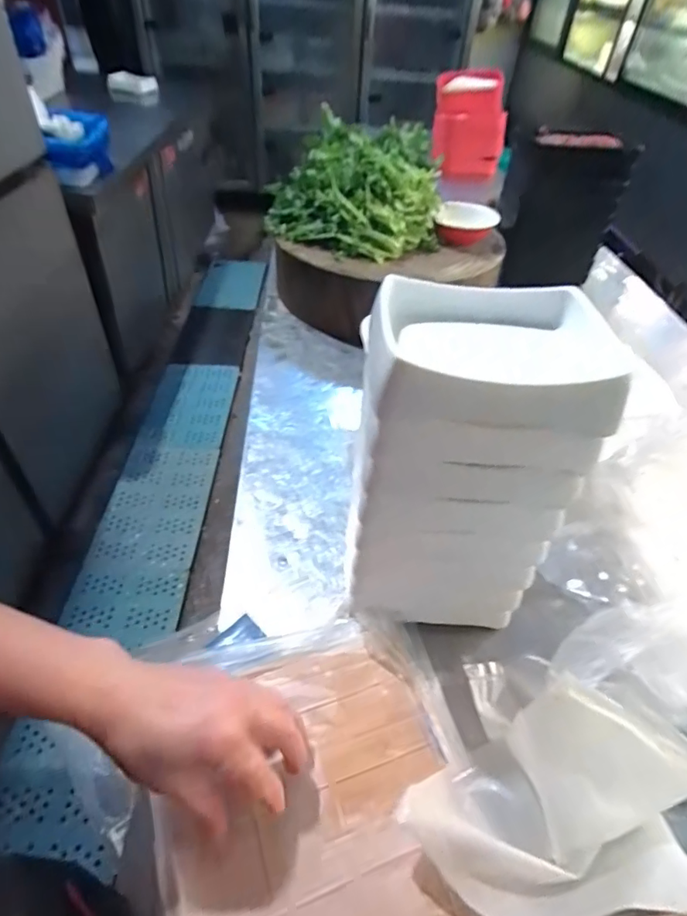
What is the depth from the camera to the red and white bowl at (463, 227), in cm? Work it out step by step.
Edge pixels: (434, 220), (500, 220)
Actual size parallel to the image plane ≈ 11.3 cm
Size in the image = 500 − 434 = 66 px
Focal length ≈ 510 px
Depth = focal length × actual size / size in the image = 510 × 11.3 / 66 = 87.3 cm
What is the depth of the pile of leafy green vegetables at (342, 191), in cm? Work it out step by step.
Edge pixels: (269, 188), (437, 188)
Actual size parallel to the image plane ≈ 28.6 cm
Size in the image = 437 − 269 = 168 px
Depth = focal length × actual size / size in the image = 510 × 28.6 / 168 = 86.8 cm
